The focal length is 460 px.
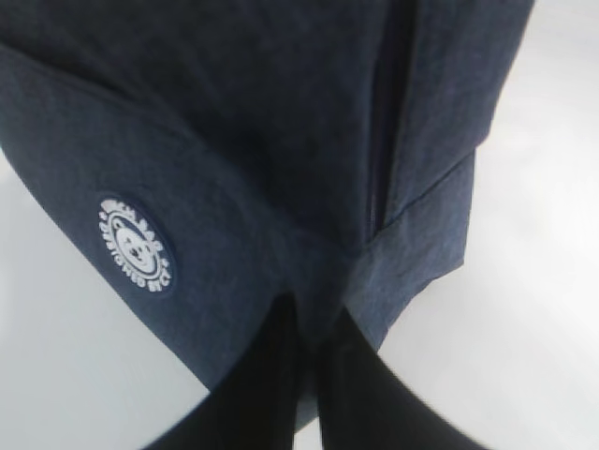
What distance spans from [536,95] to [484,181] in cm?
6.4

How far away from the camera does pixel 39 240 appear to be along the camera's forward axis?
22.8 centimetres

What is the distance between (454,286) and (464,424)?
0.060 metres

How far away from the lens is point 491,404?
20.0 centimetres

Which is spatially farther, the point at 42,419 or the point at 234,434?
the point at 42,419

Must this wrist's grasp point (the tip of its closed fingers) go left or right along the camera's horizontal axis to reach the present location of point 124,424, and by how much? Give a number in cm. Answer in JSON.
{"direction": "left", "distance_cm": 7.3}

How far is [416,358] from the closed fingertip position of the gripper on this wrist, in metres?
0.110

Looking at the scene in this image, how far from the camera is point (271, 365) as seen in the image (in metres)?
0.085

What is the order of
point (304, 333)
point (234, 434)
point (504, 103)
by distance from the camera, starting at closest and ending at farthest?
point (234, 434), point (304, 333), point (504, 103)

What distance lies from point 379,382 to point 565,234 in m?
0.182

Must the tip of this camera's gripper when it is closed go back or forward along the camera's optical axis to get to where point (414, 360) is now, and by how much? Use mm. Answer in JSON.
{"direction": "forward", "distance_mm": 92}

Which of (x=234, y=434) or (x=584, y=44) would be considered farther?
(x=584, y=44)

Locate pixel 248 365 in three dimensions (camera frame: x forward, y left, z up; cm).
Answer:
(8.4, 0.9, -2.8)

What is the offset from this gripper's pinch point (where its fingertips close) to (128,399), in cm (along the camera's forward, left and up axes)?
(7.1, 7.3, -4.3)

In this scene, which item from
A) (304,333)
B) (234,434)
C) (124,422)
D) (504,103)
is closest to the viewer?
(234,434)

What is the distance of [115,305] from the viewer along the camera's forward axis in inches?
8.28

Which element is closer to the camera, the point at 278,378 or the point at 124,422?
the point at 278,378

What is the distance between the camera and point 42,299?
8.42 inches

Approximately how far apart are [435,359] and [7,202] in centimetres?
22.6

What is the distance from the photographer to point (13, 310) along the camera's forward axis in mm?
213

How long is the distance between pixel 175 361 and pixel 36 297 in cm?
7.4

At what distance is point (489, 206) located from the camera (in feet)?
0.765

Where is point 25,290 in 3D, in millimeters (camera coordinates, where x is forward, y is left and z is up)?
(217, 128, -38)

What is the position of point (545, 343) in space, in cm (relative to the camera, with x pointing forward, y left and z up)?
(20.3, -10.8, -5.9)

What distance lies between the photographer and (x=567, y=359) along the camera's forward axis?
200 millimetres

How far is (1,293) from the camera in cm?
21.7

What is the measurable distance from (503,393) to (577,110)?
0.508 feet
